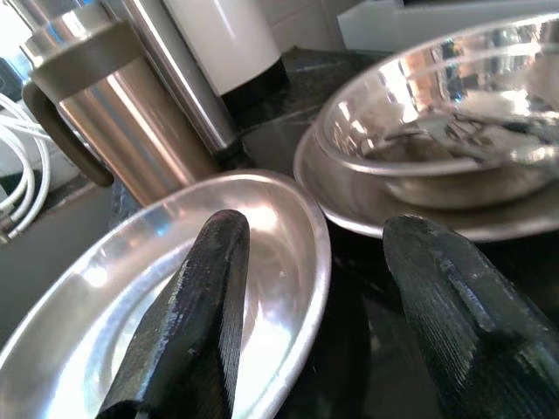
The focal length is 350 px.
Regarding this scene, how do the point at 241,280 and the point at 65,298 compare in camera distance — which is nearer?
the point at 241,280

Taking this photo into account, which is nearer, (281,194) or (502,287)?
(502,287)

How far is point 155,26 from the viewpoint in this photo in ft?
0.959

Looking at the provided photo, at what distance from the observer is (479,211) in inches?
6.27

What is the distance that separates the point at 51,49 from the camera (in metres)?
0.236

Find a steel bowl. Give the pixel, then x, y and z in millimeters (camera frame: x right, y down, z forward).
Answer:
(463, 185), at (83, -8, 156)

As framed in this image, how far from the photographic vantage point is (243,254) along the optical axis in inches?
3.33

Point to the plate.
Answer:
[131, 271]

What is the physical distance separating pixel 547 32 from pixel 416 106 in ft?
0.229

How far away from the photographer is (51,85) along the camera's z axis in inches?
9.82

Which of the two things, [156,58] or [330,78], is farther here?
[330,78]

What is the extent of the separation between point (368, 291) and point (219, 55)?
363mm

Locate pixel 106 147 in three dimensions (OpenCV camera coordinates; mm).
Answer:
(-139, -45, 278)

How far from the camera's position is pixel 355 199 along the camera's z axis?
194 millimetres

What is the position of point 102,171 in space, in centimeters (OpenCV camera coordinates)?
(-17.1, -3.1, 33.5)

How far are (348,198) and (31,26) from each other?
29.4 centimetres

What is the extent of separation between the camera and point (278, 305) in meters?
0.171

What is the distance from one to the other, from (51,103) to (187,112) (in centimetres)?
11.4

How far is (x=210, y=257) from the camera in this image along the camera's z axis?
71 millimetres
